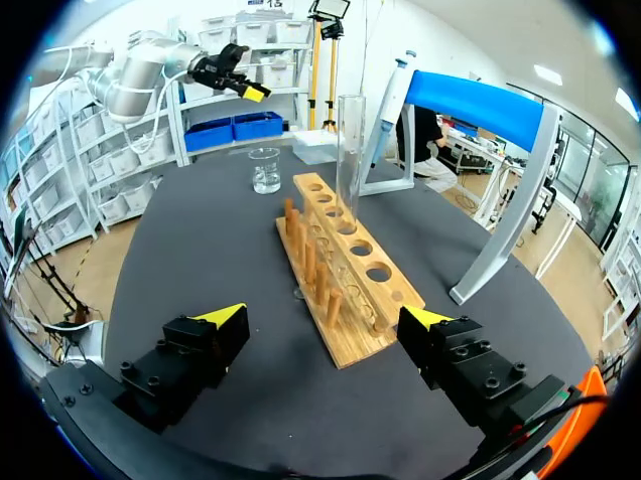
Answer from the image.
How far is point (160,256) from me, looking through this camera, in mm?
281 mm.
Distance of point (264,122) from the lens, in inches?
58.6 in.
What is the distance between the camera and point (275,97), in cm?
186.3 cm.
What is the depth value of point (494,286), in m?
0.245 m.
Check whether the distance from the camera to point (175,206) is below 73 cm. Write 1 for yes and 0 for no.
1
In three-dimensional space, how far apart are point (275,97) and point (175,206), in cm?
207.1 cm.
